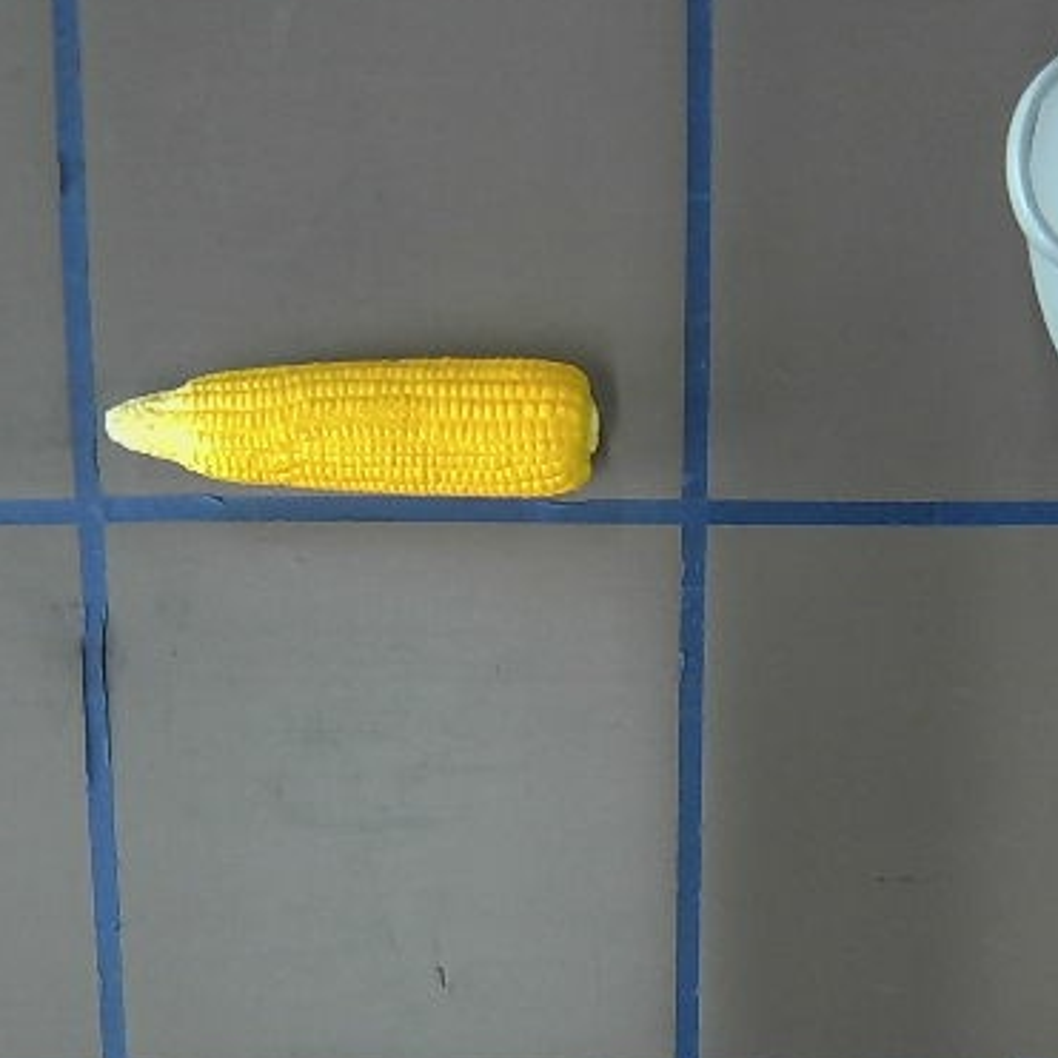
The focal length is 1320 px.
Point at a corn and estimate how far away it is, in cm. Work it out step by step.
Pixel: (457, 429)
Endpoints: (106, 427), (597, 427)
Span in pixels = 597 - 106 = 491 px
Actual span ≈ 18.6 cm
Distance = focal length · actual span / span in pixels = 1320 · 18.6 / 491 = 50.0 cm
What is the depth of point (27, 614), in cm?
52.9
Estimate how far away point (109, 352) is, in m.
0.52
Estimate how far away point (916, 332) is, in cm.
52.1
